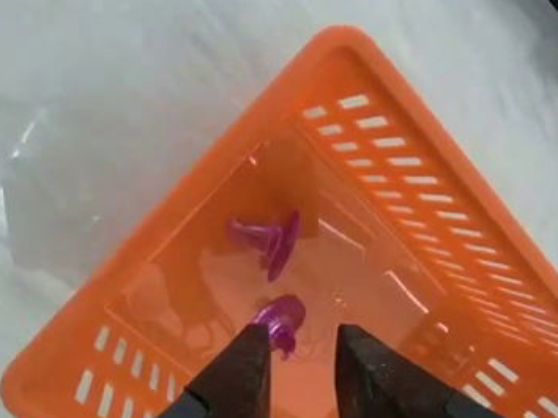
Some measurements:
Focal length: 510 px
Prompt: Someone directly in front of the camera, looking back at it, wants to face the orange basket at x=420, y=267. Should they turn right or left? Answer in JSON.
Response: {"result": "left"}

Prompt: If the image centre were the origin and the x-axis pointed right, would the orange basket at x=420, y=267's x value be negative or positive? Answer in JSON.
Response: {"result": "positive"}

